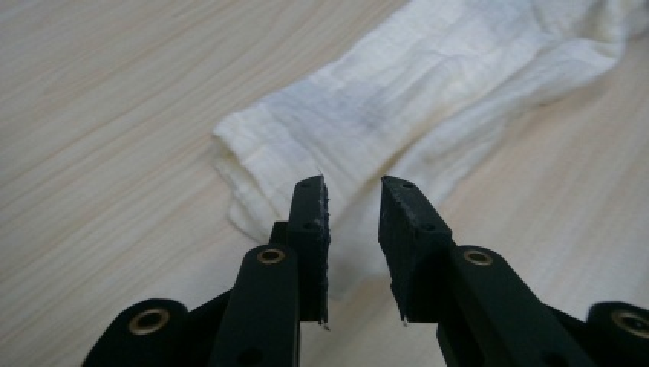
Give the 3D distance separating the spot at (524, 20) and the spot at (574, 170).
122 millimetres
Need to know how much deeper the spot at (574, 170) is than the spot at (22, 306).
24 millimetres
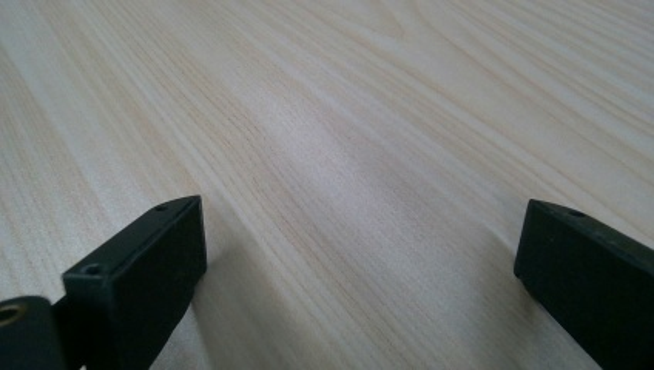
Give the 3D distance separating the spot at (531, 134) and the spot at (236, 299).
114 millimetres
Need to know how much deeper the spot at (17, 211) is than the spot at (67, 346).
55 millimetres
